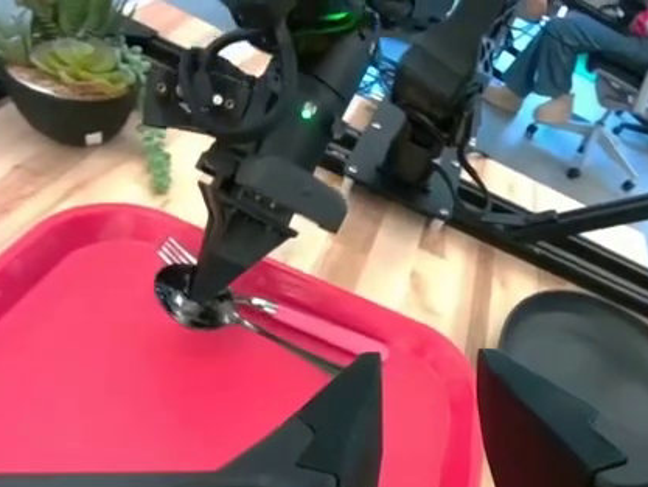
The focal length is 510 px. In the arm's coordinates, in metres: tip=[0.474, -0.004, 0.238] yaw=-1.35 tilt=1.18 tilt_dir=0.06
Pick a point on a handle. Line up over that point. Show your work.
Handle: at (319, 327)
Going straight down, the gripper lands: below the image
Offset right in the image ≈ 0.019 m
Offset up in the image ≈ 0.199 m
Image right, in the arm's axes = (cos(yaw), sin(yaw)) = (cos(-1.35), sin(-1.35)) = (0.219, -0.976)
Image up, in the arm's axes = (-sin(yaw), cos(yaw)) = (0.976, 0.219)
Move = offset right × image right + offset up × image up = 0.019 × (0.219, -0.976) + 0.199 × (0.976, 0.219) = (0.198, 0.025) m
Target = tip + move = (0.474, -0.004) + (0.198, 0.025) = (0.672, 0.021) m
Distance to move = √(0.198² + 0.025²) = 0.200 m
Lined up already (within 0.02 m)? 0.200 ≥ 0.02, so no
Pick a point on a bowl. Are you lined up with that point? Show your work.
Bowl: at (191, 299)
Going straight down, the gripper lands: below the image
Offset right in the image ≈ -0.074 m
Offset up in the image ≈ 0.161 m
Image right, in the arm's axes = (cos(yaw), sin(yaw)) = (cos(-1.35), sin(-1.35)) = (0.219, -0.976)
Image up, in the arm's axes = (-sin(yaw), cos(yaw)) = (0.976, 0.219)
Move = offset right × image right + offset up × image up = -0.074 × (0.219, -0.976) + 0.161 × (0.976, 0.219) = (0.141, 0.107) m
Target = tip + move = (0.474, -0.004) + (0.141, 0.107) = (0.615, 0.103) m
Distance to move = √(0.141² + 0.107²) = 0.177 m
Lined up (within 0.02 m)? 0.177 ≥ 0.02, so no
